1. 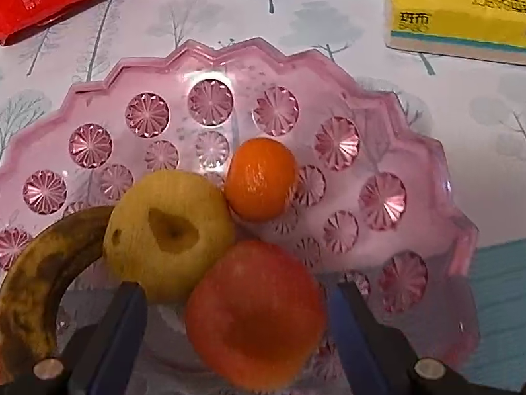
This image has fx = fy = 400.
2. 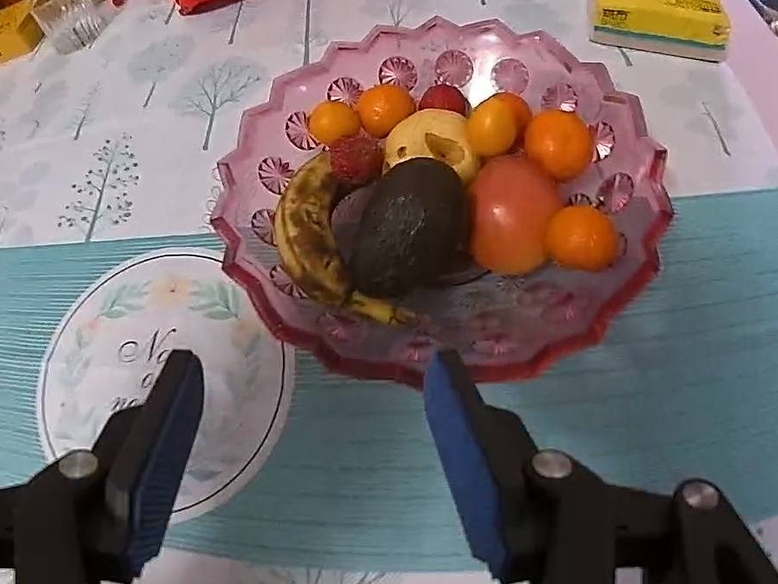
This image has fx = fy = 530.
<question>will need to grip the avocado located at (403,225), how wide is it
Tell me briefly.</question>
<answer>For the avocado located at (403,225), the width is 0.055 m.</answer>
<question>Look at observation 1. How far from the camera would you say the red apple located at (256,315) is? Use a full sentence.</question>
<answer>The picture puts the red apple located at (256,315) at a depth of 0.157 m.</answer>
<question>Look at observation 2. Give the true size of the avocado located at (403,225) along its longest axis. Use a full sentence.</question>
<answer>The longest side of the avocado located at (403,225) is approximately 0.079 m.</answer>
